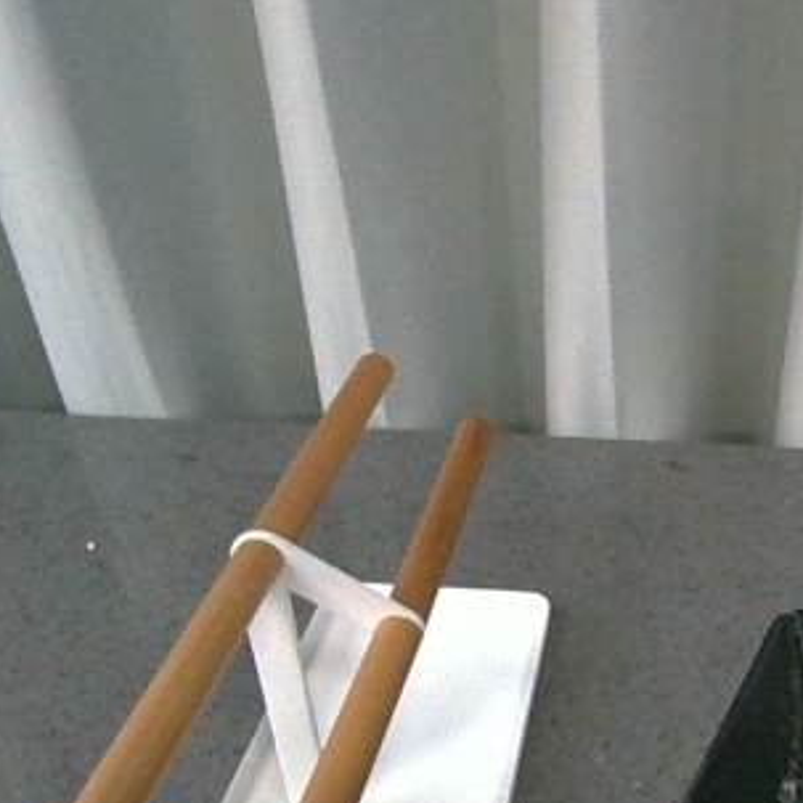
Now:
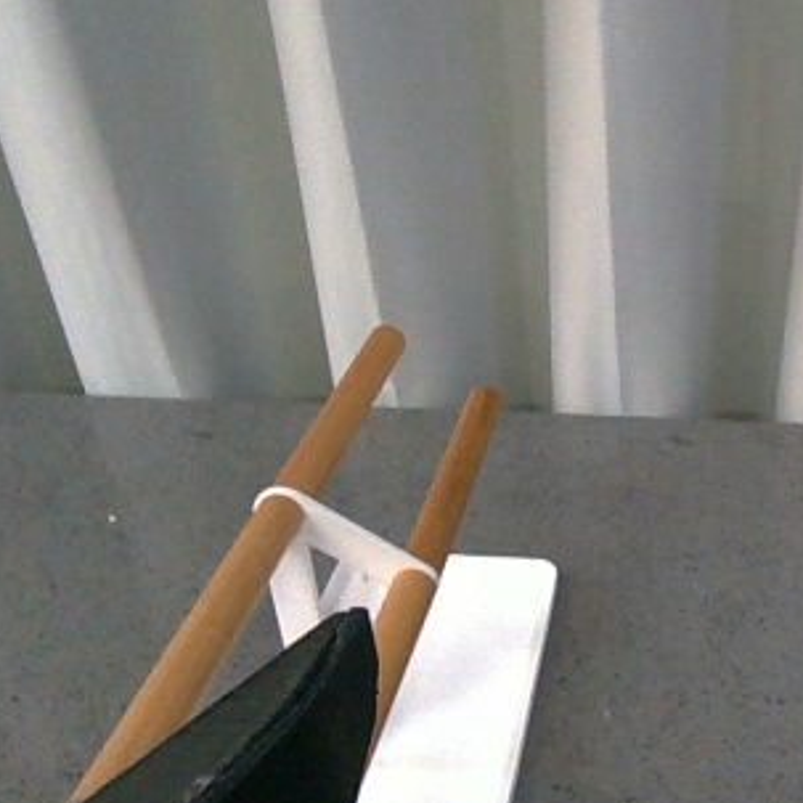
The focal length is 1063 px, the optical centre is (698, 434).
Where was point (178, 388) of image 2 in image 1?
[162, 407]
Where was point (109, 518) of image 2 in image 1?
[89, 544]
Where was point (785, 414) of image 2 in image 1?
[785, 439]
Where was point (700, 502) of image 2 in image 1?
[698, 530]
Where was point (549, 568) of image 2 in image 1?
[542, 602]
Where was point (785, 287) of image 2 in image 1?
[786, 309]
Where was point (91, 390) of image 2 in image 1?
[72, 409]
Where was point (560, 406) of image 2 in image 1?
[554, 429]
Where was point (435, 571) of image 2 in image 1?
[422, 615]
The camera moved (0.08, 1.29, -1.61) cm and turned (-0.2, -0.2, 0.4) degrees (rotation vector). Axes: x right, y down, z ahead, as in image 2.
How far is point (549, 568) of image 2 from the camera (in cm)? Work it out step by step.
Match in image 1: (542, 602)
Lens distortion: small
Corrected for the turn = (542, 602) rotated by (0.2, 0.2, -0.4) degrees = (547, 599)
Parallax in y = 599 − 568 = 31 px
Pixels from centre = 599 − 434 = 165 px
Depth = (focal length × move down − pixels from centre × move ahead) ÷ parallax = (1063 × 1.29 − 165 × (-1.61)) ÷ 31 = (1371.27 − (-265.65)) ÷ 31 = 1636.92 ÷ 31 = 52.8 cm
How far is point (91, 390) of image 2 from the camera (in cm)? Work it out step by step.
Match in image 1: (72, 409)
Lens distortion: small
Corrected for the turn = (72, 409) rotated by (0.2, 0.2, -0.4) degrees = (77, 410)
Parallax in y = 410 − 390 = 20 px
Pixels from centre = 410 − 434 = -24 px
Depth = (focal length × move down − pixels from centre × move ahead) ÷ parallax = (1063 × 1.29 − (-24) × (-1.61)) ÷ 20 = (1371.27 − 38.64) ÷ 20 = 1332.63 ÷ 20 = 66.6 cm
